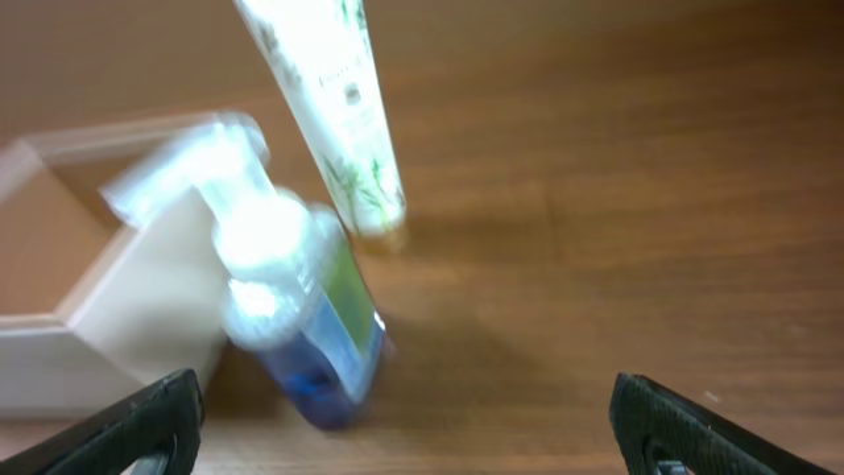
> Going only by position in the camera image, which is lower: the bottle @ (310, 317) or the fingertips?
the fingertips
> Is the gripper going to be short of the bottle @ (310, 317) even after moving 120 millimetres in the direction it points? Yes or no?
no
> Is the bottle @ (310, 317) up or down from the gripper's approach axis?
down
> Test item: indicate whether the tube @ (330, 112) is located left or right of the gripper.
left
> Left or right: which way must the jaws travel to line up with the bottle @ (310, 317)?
left
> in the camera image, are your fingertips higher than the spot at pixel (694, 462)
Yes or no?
yes
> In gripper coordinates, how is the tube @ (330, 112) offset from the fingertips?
52 millimetres to the left, 33 millimetres up and 183 millimetres forward
